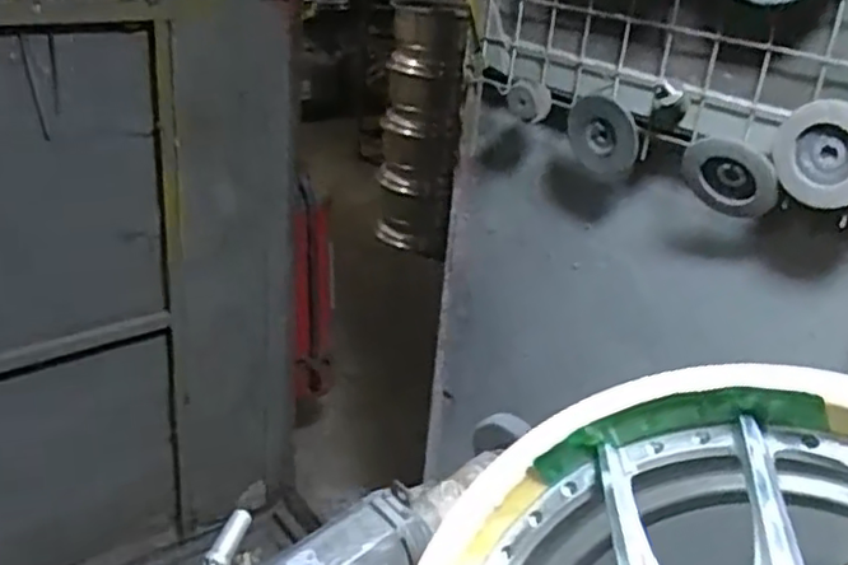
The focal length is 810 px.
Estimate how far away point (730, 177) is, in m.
0.82
